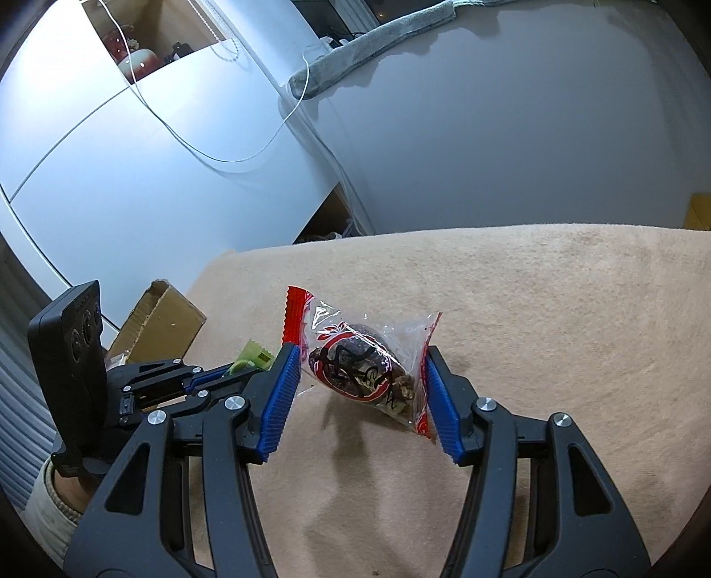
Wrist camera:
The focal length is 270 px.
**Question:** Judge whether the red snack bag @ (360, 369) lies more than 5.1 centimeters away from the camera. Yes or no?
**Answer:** yes

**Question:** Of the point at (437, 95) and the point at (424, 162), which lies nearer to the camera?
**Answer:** the point at (437, 95)

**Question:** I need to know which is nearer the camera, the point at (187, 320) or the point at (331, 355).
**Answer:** the point at (331, 355)

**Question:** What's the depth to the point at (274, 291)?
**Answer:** approximately 25.6 centimeters

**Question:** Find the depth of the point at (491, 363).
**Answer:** approximately 11.8 centimeters

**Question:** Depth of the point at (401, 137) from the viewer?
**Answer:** approximately 54.4 centimeters

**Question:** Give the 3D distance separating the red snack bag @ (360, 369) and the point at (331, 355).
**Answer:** approximately 1.4 centimeters

